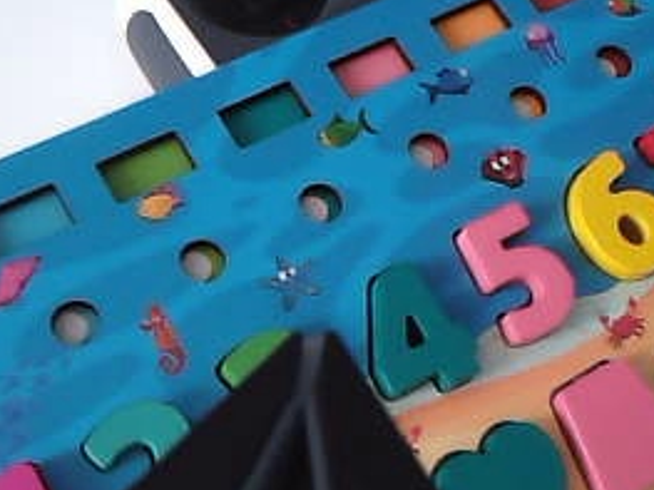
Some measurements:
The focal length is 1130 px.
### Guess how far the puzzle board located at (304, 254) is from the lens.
32.2 cm

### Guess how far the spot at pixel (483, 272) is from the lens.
32.2 cm

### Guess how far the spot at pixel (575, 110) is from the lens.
35.7 cm

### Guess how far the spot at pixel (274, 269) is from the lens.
31.8 cm

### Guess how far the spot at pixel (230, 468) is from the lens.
8.8 cm

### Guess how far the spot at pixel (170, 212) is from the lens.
31.7 cm

